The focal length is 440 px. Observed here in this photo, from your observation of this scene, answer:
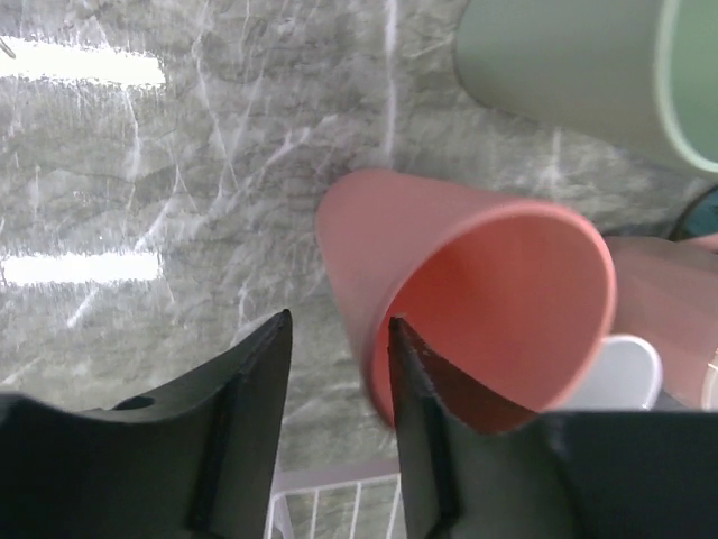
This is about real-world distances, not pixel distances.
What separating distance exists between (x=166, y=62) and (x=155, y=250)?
0.087m

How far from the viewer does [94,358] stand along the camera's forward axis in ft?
0.745

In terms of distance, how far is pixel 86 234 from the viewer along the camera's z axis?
203mm

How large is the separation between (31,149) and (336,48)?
14.1 centimetres

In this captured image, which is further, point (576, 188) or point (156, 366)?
point (576, 188)

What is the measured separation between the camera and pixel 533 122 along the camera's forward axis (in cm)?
25.5

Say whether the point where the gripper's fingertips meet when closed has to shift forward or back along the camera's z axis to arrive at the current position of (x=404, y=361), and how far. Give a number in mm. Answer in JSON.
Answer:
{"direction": "back", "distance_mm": 44}

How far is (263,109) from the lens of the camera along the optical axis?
0.207 m

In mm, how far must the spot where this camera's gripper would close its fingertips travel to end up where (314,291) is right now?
105

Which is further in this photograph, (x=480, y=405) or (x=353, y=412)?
(x=353, y=412)

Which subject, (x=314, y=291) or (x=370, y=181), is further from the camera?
(x=314, y=291)

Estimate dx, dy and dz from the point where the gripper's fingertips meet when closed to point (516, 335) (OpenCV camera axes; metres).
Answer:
(0.069, 0.007, 0.025)

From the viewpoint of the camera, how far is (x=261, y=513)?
10.5cm

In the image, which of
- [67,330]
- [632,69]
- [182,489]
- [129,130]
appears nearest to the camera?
[182,489]

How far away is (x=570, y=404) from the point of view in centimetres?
24.5

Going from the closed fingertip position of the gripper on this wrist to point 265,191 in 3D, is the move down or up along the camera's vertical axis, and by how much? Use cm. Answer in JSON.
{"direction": "up", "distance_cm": 5.8}

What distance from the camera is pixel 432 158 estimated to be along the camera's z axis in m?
0.243

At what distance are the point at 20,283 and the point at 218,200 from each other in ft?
0.323

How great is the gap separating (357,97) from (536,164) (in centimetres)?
12.1

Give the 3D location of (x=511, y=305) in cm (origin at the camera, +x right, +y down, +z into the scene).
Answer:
(6.3, 1.4, 17.9)

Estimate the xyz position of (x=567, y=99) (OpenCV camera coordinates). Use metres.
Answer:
(0.076, -0.062, 0.157)

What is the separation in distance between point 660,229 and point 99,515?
1.240ft

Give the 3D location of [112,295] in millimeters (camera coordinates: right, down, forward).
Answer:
(-122, 12, 218)

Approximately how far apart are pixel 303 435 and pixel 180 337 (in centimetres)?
10.8

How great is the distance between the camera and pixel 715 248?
264 millimetres

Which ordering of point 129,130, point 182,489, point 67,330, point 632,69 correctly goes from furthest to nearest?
point 67,330 → point 129,130 → point 632,69 → point 182,489

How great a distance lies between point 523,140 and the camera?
0.257 m
